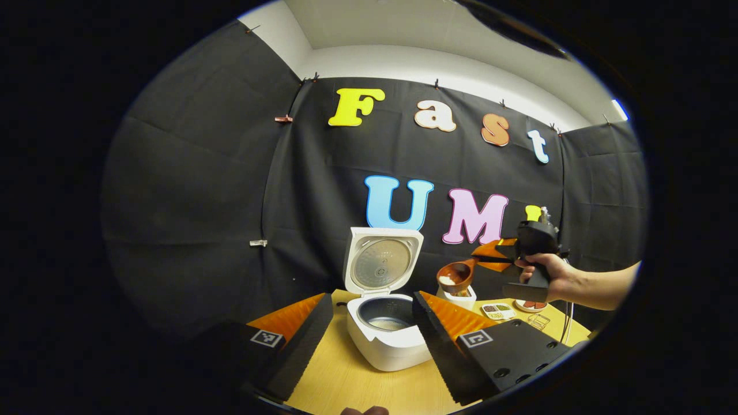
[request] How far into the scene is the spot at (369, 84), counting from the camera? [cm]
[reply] 87.3 cm
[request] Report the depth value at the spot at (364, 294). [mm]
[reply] 540 mm
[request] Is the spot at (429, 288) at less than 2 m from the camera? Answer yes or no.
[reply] yes
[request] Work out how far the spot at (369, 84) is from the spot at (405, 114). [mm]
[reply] 335 mm
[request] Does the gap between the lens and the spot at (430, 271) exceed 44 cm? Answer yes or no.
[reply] yes
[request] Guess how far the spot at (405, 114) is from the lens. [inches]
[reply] 34.0 in
